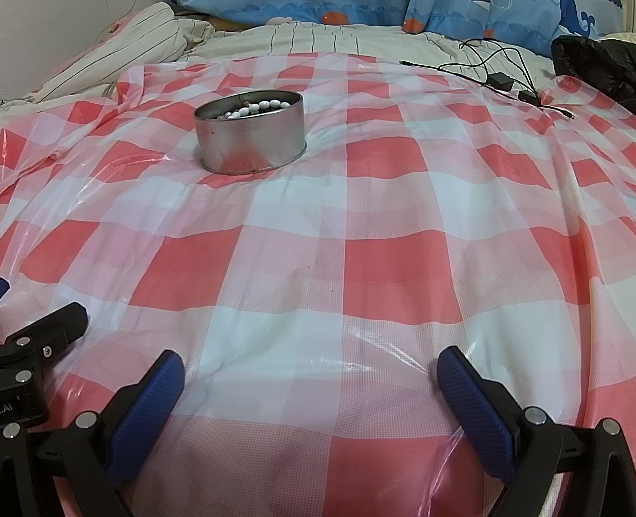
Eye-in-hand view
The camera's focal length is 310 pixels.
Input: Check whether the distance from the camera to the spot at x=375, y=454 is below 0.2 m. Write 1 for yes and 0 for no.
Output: 1
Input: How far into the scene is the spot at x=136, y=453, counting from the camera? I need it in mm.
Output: 65
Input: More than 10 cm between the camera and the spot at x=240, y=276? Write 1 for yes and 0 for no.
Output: 1
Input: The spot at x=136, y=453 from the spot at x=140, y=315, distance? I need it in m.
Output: 0.085
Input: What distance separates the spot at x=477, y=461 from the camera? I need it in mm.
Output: 80
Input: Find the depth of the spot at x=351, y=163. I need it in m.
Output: 0.216
